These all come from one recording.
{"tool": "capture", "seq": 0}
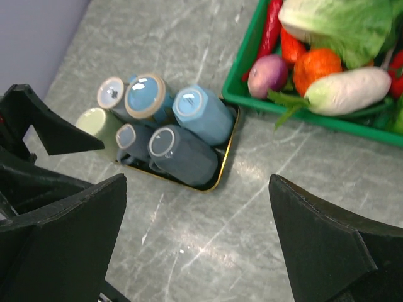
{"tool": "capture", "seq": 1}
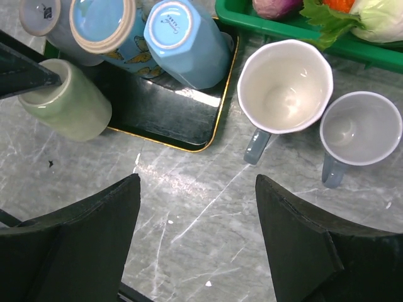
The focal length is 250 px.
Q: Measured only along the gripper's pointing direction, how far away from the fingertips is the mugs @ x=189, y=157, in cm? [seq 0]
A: 15.8 cm
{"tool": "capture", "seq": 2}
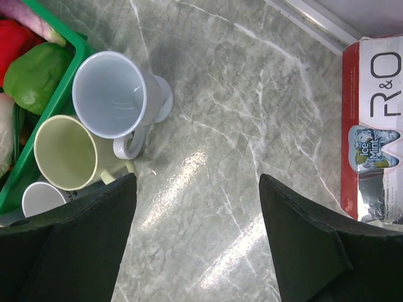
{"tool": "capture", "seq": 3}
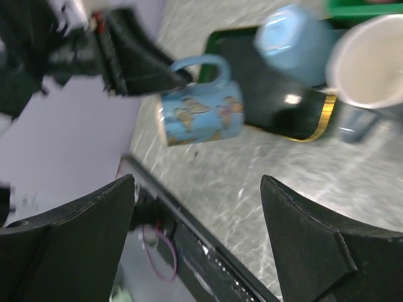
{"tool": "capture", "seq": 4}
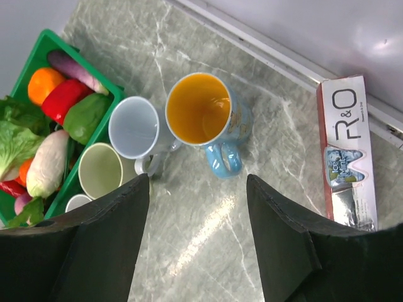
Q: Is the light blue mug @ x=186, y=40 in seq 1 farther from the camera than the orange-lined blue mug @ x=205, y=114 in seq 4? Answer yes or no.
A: no
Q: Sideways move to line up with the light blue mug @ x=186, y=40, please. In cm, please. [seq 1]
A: 1.6 cm to the left
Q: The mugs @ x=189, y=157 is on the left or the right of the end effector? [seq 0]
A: left
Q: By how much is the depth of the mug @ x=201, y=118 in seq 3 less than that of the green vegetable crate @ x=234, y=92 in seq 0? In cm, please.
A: 11.5 cm
